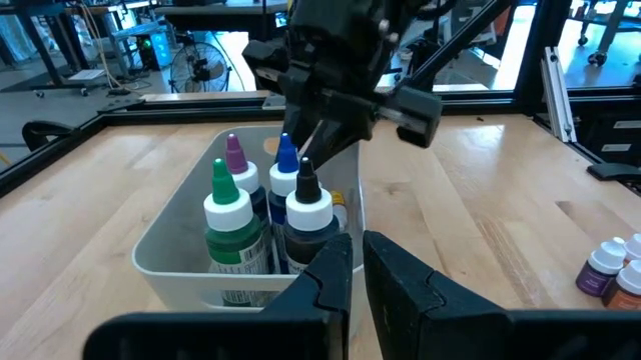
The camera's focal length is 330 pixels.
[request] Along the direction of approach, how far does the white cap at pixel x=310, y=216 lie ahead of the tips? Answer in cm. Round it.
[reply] 6 centimetres
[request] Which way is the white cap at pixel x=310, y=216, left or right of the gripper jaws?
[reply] Left
